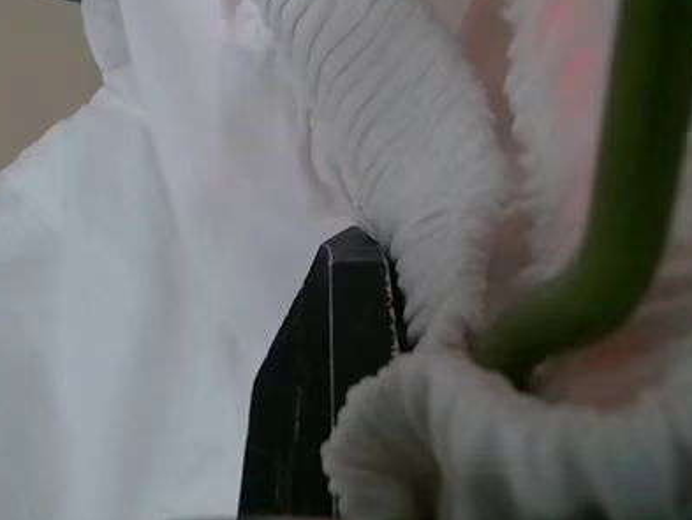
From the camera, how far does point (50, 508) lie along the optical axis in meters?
0.242

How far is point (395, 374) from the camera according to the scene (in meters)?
0.079

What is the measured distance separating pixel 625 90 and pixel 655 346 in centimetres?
3.1

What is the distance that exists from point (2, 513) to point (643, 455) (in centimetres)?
23.8

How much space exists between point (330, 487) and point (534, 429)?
2.2 cm

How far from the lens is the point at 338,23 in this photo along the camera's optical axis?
89mm

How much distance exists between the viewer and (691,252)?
0.086 meters

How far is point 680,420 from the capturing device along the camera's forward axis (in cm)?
7.4

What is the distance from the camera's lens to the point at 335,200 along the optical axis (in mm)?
104

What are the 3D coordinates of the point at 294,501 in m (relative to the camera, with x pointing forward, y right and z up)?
(0.070, -0.005, -0.024)

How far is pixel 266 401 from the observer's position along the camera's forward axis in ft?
0.268

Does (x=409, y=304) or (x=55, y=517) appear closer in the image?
(x=409, y=304)

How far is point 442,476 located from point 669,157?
4.5 centimetres

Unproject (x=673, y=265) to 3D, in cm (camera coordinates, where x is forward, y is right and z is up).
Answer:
(8.7, 4.1, -0.1)

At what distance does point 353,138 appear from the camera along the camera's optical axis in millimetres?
90

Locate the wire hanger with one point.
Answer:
[629,148]

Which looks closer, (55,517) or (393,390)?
(393,390)
